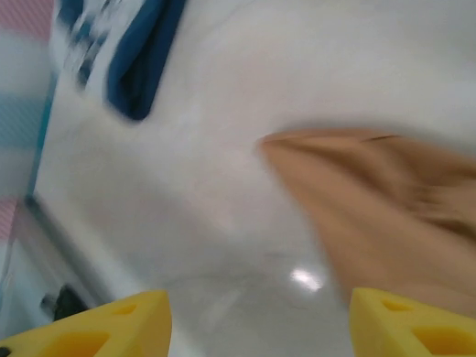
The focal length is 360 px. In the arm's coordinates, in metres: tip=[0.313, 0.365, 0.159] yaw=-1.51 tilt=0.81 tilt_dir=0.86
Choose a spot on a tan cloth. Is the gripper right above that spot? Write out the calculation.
Tan cloth: at (427, 223)
Going straight down, the gripper lands at: (401, 249)
Gap right in the picture ≈ 0.013 m
Gap up in the picture ≈ 0.014 m
Picture right, in the arm's axes = (cos(yaw), sin(yaw)) = (cos(-1.51), sin(-1.51)) = (0.061, -0.998)
Picture up, in the arm's axes = (-sin(yaw), cos(yaw)) = (0.998, 0.061)
Move = gap right × picture right + gap up × picture up = 0.013 × (0.061, -0.998) + 0.014 × (0.998, 0.061) = (0.015, -0.012) m
New position = tip + move = (0.313, 0.365) + (0.015, -0.012) = (0.328, 0.353) m
Length of the move = √(0.015² + (-0.012)²) = 0.019 m
Lined up (within 0.02 m)? 0.019 < 0.02, so yes
